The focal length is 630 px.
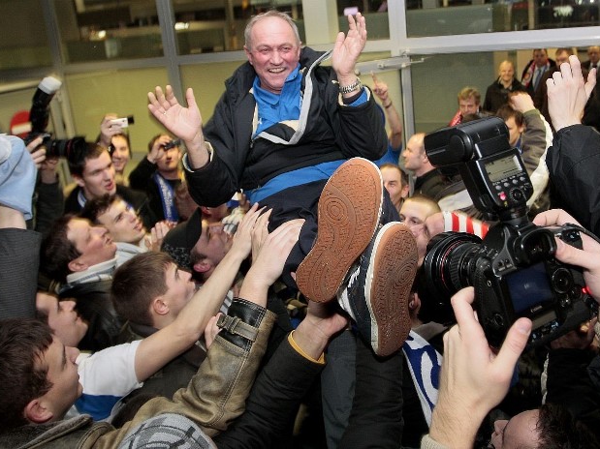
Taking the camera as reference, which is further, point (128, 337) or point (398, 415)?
point (128, 337)

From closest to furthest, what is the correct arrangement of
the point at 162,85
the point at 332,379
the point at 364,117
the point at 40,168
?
the point at 332,379
the point at 364,117
the point at 40,168
the point at 162,85

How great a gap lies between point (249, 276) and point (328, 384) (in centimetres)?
39

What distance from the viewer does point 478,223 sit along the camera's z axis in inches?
91.9

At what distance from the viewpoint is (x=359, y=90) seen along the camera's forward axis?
6.97 ft

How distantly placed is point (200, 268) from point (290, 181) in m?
0.75

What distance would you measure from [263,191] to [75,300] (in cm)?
91

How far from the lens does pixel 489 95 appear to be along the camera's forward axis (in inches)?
162

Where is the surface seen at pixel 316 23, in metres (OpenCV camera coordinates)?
(0.12, -1.43, 4.49)

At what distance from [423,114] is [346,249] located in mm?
3065

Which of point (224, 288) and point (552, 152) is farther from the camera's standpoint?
point (224, 288)

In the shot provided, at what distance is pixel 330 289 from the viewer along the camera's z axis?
152 cm

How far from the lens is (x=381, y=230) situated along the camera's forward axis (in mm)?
1474

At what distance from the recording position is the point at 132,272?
7.13 feet

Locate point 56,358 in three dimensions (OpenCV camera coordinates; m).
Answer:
(-0.59, 0.33, 1.53)

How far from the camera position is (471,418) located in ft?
3.58

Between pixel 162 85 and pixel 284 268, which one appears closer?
pixel 284 268

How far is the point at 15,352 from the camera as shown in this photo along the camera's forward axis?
1419 mm

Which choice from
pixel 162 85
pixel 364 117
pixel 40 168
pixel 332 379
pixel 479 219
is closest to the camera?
pixel 332 379

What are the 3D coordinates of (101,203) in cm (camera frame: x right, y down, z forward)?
(-98, -10, 310)

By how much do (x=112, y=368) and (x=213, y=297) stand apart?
0.38m

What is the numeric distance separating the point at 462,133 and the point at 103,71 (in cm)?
517

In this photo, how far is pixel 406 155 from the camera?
3404mm
